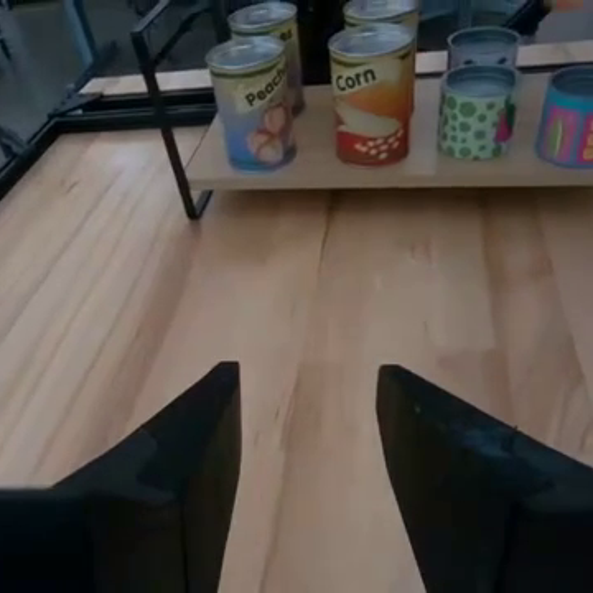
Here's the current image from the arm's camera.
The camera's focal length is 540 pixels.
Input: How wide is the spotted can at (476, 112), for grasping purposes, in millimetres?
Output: Something like 60 millimetres.
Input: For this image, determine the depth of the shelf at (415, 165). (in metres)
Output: Roughly 0.47 metres.
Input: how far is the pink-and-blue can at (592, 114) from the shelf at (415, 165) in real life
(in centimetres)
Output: Around 14 centimetres, point to point.
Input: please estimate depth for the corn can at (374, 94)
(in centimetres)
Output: Close to 43 centimetres.
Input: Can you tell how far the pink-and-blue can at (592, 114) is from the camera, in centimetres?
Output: Approximately 40 centimetres.
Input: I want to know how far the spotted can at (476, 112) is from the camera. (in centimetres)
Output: 44 centimetres or so.
